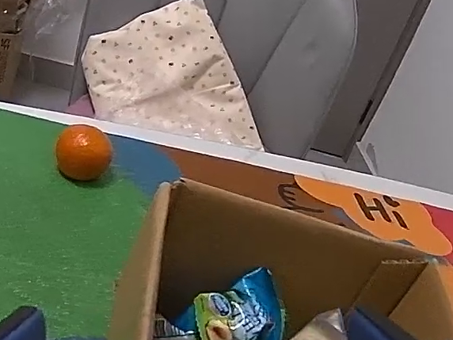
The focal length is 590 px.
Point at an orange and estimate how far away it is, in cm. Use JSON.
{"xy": [83, 151], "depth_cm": 43.0}
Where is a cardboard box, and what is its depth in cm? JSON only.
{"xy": [202, 238], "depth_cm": 30.6}
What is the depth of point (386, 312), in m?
0.33
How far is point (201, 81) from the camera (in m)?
1.01
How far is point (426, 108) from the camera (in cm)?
187.7
